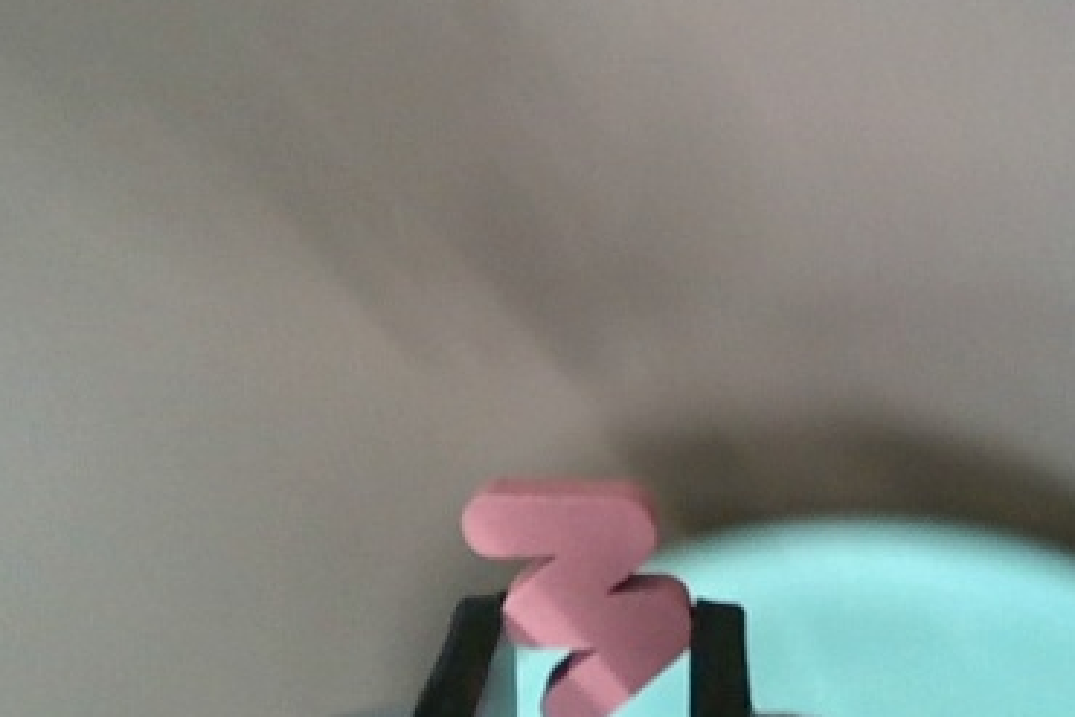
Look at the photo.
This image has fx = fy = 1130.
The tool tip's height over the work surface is 3 in.
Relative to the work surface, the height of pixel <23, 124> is 0 in.
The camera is 8 in above the work surface.
